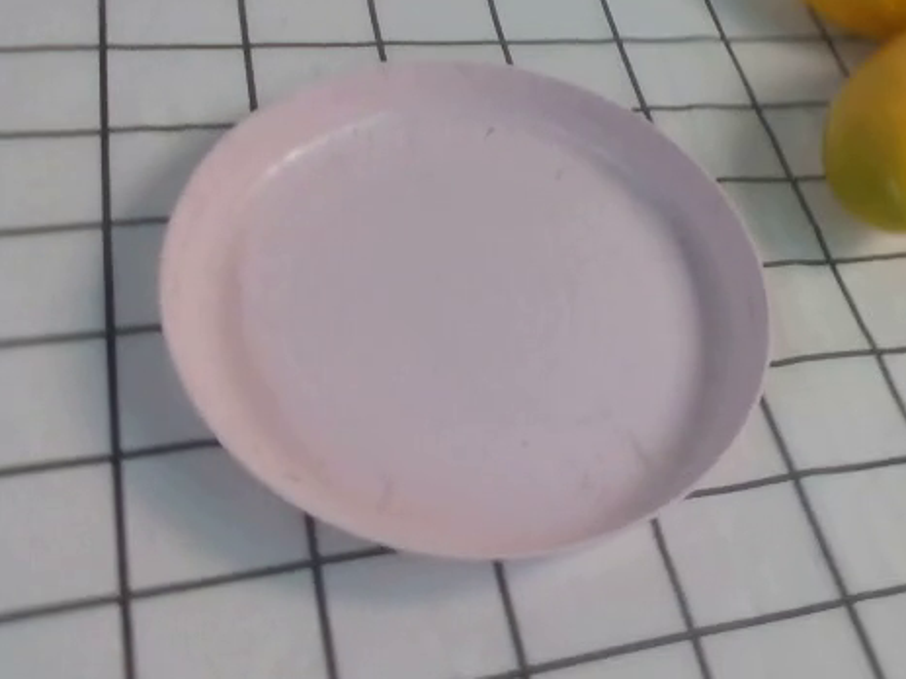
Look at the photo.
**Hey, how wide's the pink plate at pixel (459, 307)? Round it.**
18 centimeters.

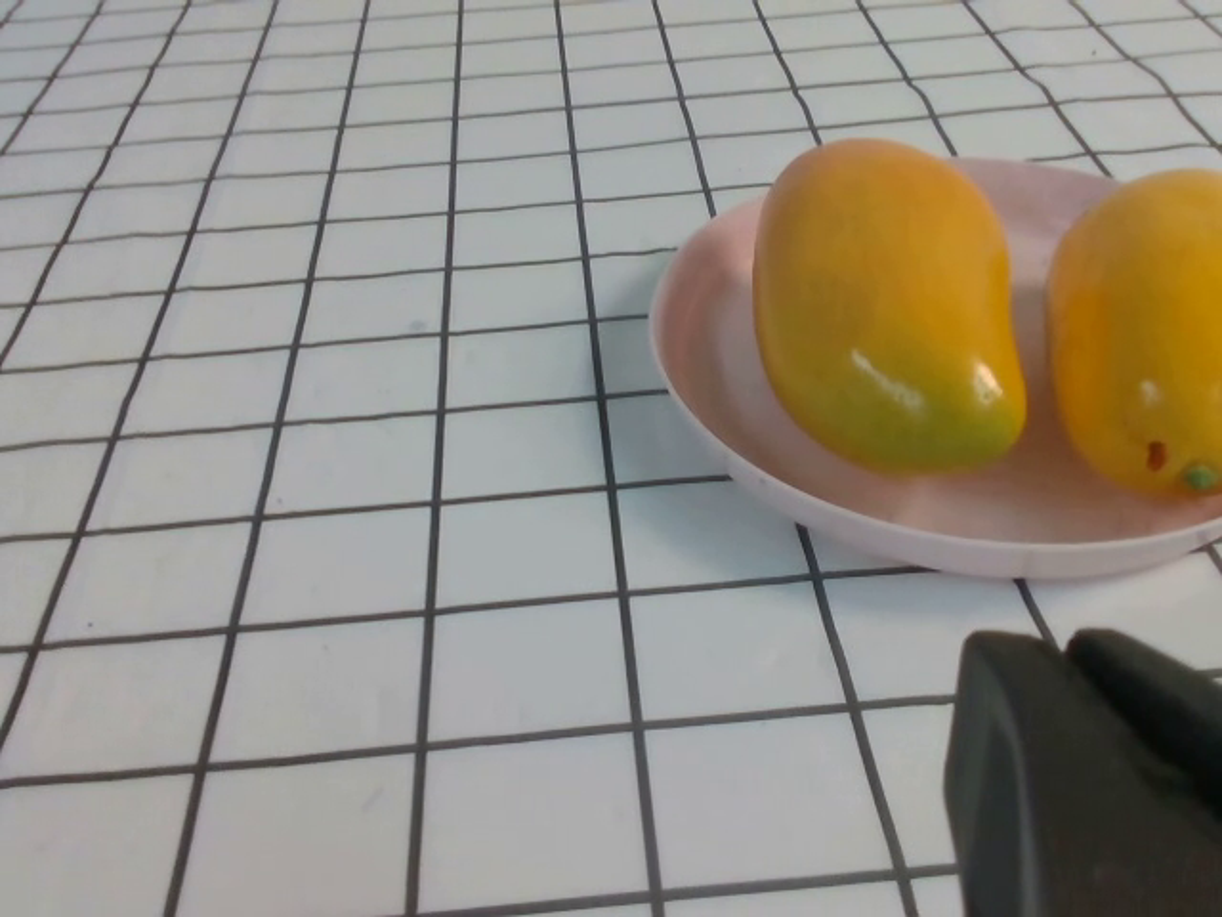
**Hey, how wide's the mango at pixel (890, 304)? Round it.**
6 centimeters.

